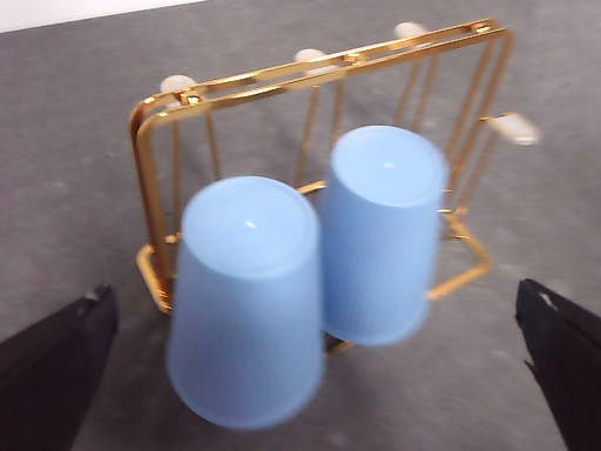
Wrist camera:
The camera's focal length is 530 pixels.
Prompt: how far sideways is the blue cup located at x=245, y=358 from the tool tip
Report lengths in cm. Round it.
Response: Left by 3 centimetres

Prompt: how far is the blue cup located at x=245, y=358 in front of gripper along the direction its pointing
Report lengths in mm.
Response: 86 millimetres

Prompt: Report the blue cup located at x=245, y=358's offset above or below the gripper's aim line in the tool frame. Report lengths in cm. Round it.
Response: Down by 9 centimetres

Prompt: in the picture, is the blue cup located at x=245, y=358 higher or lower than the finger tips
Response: Lower

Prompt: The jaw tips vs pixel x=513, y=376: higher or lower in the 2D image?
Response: Higher

